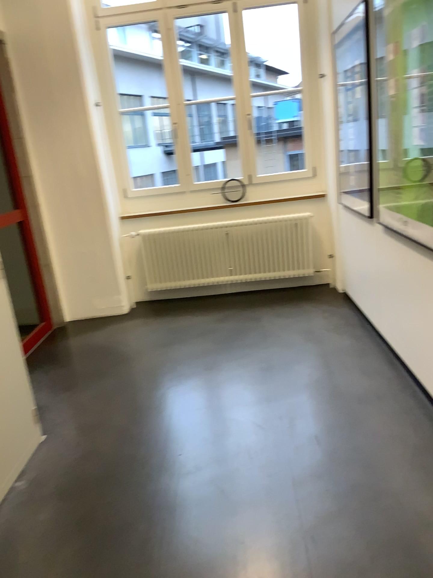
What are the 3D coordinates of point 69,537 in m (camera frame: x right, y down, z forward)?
(-0.57, 1.00, 1.88)

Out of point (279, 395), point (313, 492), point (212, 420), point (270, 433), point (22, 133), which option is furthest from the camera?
point (22, 133)

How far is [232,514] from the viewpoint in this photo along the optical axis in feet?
6.25

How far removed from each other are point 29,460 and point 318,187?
3.35 m

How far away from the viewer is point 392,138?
247cm

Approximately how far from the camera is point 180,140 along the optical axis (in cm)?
455

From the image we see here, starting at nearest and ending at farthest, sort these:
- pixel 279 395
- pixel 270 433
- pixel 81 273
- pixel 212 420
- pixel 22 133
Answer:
pixel 270 433, pixel 212 420, pixel 279 395, pixel 22 133, pixel 81 273

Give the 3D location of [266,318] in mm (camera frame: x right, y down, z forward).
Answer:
(425, 299, 4020)

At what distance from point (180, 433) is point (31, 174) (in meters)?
2.74

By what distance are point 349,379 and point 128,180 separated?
2931 mm

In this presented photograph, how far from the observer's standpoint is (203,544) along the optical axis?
69.9 inches

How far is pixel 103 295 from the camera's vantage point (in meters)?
4.51

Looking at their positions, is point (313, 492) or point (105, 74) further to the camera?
point (105, 74)

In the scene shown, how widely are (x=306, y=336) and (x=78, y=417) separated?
171 cm

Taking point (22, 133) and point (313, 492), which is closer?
point (313, 492)

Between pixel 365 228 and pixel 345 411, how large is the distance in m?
1.33

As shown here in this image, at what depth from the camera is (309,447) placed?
2268 mm

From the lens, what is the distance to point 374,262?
3104mm

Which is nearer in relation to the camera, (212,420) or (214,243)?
(212,420)

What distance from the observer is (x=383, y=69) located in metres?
2.83

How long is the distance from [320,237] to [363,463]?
2776 mm

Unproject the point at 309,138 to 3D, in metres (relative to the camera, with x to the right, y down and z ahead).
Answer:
(0.87, -1.35, 4.46)

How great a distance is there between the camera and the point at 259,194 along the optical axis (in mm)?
4617
